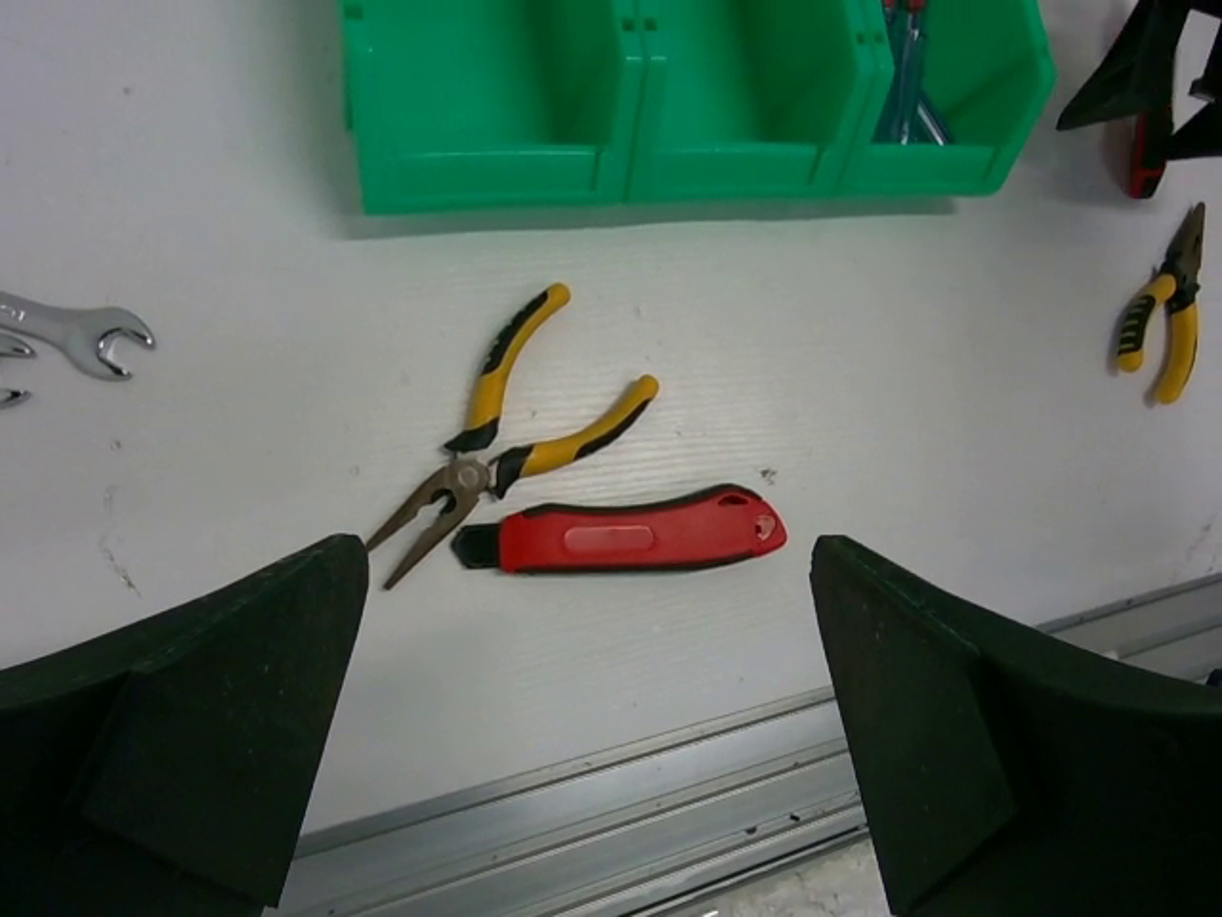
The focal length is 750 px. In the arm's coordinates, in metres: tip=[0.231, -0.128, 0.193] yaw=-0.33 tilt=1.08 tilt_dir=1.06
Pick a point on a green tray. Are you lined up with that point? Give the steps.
Green tray: pixel (497, 153)
Going straight down, the gripper lands at: (460, 575)
Offset right in the image ≈ 0.003 m
Offset up in the image ≈ 0.176 m
Image right, in the arm's axes = (cos(yaw), sin(yaw)) = (cos(-0.33), sin(-0.33)) = (0.946, -0.324)
Image up, in the arm's axes = (-sin(yaw), cos(yaw)) = (0.324, 0.946)
Move = offset right · image right + offset up · image up = 0.003 · (0.946, -0.324) + 0.176 · (0.324, 0.946) = (0.060, 0.166) m
Goal = tip + move = (0.231, -0.128) + (0.060, 0.166) = (0.291, 0.038) m
Distance to move = √(0.060² + 0.166²) = 0.177 m
Lined up (within 0.02 m)? 0.177 ≥ 0.02, so no
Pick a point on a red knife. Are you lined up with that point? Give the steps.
Red knife: pixel (631, 535)
Going straight down, the gripper lands at: (460, 575)
Offset right in the image ≈ 0.074 m
Offset up in the image ≈ 0.018 m
Image right, in the arm's axes = (cos(yaw), sin(yaw)) = (cos(-0.33), sin(-0.33)) = (0.946, -0.324)
Image up, in the arm's axes = (-sin(yaw), cos(yaw)) = (0.324, 0.946)
Move = offset right · image right + offset up · image up = 0.074 · (0.946, -0.324) + 0.018 · (0.324, 0.946) = (0.076, -0.007) m
Goal = tip + move = (0.231, -0.128) + (0.076, -0.007) = (0.307, -0.135) m
Distance to move = √(0.076² + (-0.007)²) = 0.076 m
Lined up (within 0.02 m)? 0.076 ≥ 0.02, so no
